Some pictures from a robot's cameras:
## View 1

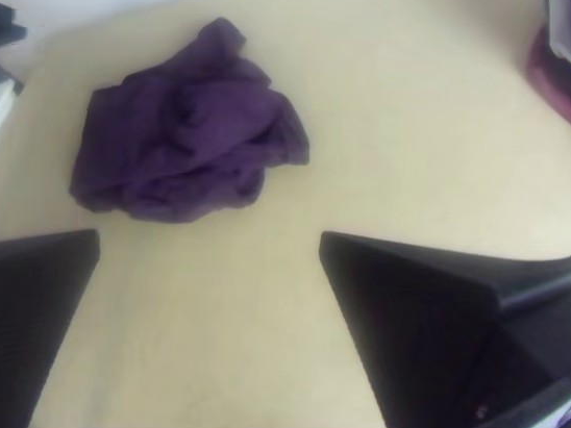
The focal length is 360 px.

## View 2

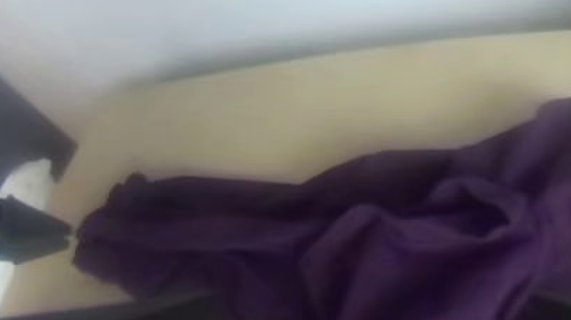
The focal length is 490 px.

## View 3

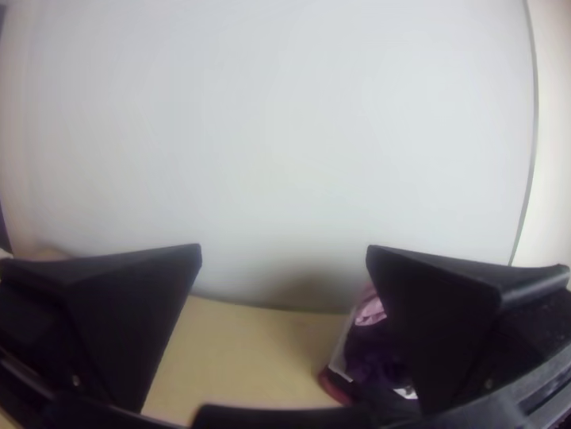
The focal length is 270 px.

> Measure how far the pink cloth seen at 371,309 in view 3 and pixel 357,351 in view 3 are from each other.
About 63 millimeters
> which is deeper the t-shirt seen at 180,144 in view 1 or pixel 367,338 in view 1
The t-shirt seen at 180,144 in view 1
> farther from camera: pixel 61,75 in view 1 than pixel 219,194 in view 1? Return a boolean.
True
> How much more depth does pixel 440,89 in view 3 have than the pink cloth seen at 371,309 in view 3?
About 161 millimeters
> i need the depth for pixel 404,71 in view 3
About 503 millimeters
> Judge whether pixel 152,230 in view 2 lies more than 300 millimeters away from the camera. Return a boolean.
True
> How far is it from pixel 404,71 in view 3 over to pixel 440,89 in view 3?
About 96 millimeters
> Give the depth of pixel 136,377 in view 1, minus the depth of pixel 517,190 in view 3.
-238 millimeters
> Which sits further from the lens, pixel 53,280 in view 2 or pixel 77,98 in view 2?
Pixel 77,98 in view 2
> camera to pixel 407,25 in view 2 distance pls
About 603 millimeters
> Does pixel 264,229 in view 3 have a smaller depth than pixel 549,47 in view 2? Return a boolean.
False
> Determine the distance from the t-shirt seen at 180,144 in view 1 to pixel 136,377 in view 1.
About 234 millimeters
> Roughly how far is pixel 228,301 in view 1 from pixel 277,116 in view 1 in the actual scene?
About 174 millimeters
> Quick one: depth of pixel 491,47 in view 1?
About 309 millimeters
